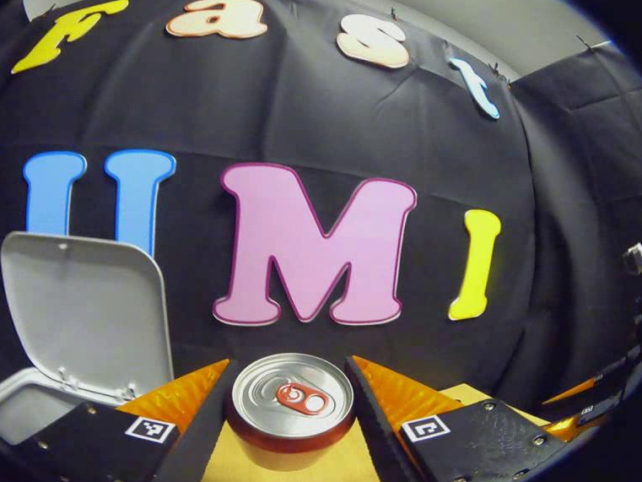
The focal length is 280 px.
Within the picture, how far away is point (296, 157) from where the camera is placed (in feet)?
1.456

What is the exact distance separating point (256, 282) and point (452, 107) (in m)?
0.670

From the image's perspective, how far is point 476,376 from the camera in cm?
65.0

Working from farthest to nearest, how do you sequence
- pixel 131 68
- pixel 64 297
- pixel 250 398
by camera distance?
pixel 131 68, pixel 64 297, pixel 250 398

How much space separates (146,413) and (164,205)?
0.401 m

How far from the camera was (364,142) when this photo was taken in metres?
0.482

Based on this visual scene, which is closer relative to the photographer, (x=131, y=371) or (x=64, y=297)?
(x=64, y=297)

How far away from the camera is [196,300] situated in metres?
0.415

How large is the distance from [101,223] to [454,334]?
2.653ft

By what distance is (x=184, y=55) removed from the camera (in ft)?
1.226

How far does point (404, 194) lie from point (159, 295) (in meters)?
0.454

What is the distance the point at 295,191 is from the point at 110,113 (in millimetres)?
397

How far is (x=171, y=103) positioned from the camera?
376 mm

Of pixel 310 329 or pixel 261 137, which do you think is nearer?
pixel 261 137

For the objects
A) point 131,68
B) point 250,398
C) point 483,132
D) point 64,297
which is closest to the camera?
point 250,398

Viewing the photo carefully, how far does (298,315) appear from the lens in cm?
46.2

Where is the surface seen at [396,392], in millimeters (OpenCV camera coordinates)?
(37, 79, 103)

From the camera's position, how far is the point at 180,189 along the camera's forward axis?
1.298 ft

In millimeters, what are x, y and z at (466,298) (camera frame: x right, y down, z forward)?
(363, 159, 585)

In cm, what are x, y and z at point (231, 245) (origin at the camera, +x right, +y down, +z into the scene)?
(-14.6, 0.8, 42.4)

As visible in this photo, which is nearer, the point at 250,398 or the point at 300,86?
the point at 250,398

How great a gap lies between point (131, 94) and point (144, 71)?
0.232 ft

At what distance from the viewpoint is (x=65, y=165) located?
0.985ft
